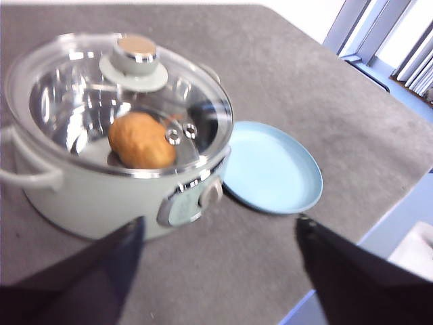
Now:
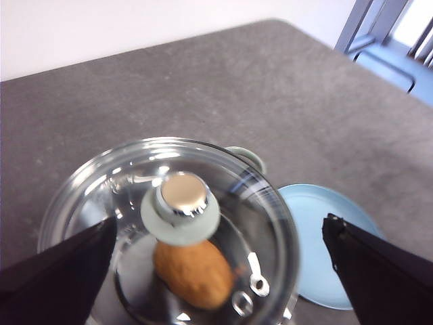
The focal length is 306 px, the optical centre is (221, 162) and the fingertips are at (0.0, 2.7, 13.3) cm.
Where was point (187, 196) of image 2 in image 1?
[139, 49]
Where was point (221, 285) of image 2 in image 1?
[164, 150]
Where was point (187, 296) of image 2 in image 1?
[133, 157]
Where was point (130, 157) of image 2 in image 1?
[101, 48]
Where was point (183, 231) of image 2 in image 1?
[133, 81]
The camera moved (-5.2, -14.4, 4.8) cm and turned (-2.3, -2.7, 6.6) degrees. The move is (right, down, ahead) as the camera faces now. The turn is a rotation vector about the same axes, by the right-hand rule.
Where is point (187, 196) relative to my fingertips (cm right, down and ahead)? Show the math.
In image 1: (139, 49)
Lens distortion: small
Without the rotation = (139, 49) rotated by (2.3, 2.7, -6.6) degrees = (140, 46)
Parallax in y = 46 - 196 = -150 px
Pixels from centre = 46 - 162 = -116 px
Depth = (focal length × move down - pixels from centre × move ahead) / parallax = (306 × (-14.4) - (-116) × 4.8) / (-150) = (-4406.4 - (-556.8)) / (-150) = -3849.6 / (-150) = 25.7 cm
Right of the camera = (x - centre x) × depth / focal length = (187 - 221) × 25.7 / 306 = -2.9 cm
Down from the camera = (y - centre y) × depth / focal length = (196 - 162) × 25.7 / 306 = 2.9 cm
From the fingertips = (right, down, depth) - fingertips = (-2.9, 2.9, 25.7) - (0.0, 2.7, 13.3) = (-2.9, 0.2, 12.4) cm
Between the fingers? no
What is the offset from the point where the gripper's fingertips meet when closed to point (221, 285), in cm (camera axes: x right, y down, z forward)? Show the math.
In image 1: (164, 150)
Lens distortion: small
Without the rotation = (164, 150) rotated by (2.3, 2.7, -6.6) degrees = (177, 144)
Parallax in y = 144 - 285 = -141 px
Pixels from centre = 144 - 162 = -18 px
Depth = (focal length × move down - pixels from centre × move ahead) / parallax = (306 × (-14.4) - (-18) × 4.8) / (-141) = (-4406.4 - (-86.4)) / (-141) = -4320 / (-141) = 30.6 cm
Right of the camera = (x - centre x) × depth / focal length = (221 - 221) × 30.6 / 306 = 0.0 cm
Down from the camera = (y - centre y) × depth / focal length = (285 - 162) × 30.6 / 306 = 12.3 cm
From the fingertips = (right, down, depth) - fingertips = (0.0, 12.3, 30.6) - (0.0, 2.7, 13.3) = (0.0, 9.6, 17.3) cm
Between the fingers? no
